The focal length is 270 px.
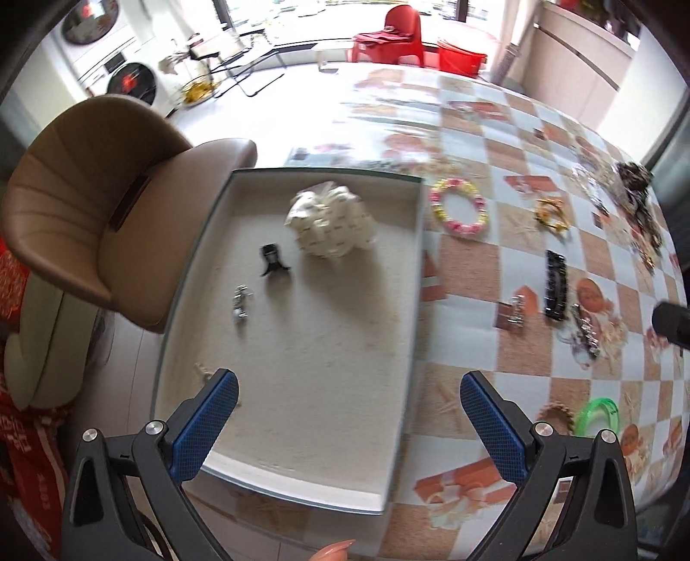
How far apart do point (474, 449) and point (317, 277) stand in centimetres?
20.8

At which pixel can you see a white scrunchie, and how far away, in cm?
(332, 225), 20.8 cm

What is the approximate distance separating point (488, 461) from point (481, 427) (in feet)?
0.500

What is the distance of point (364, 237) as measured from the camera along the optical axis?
213mm

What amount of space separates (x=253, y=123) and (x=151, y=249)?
121.1cm

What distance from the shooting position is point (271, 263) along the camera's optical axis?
0.755 ft

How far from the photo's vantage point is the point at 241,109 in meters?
1.318

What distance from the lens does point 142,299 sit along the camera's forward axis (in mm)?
395

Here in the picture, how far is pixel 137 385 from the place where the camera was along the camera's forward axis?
0.783 meters

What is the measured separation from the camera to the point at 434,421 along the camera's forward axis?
193mm

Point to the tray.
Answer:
(413, 276)

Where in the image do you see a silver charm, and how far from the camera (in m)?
[239, 302], 0.230 m

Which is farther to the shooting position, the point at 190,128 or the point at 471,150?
the point at 190,128

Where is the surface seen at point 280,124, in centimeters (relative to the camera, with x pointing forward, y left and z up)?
(119.6, 36.8, 92.1)

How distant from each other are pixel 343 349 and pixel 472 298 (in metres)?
0.126

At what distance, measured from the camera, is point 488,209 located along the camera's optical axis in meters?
0.258

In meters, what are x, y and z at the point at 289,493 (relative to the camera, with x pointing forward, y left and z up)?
(0.157, 0.044, -0.149)

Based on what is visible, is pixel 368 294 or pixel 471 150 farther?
pixel 471 150

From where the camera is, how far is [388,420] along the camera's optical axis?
19.4cm

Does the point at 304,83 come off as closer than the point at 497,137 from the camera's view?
No
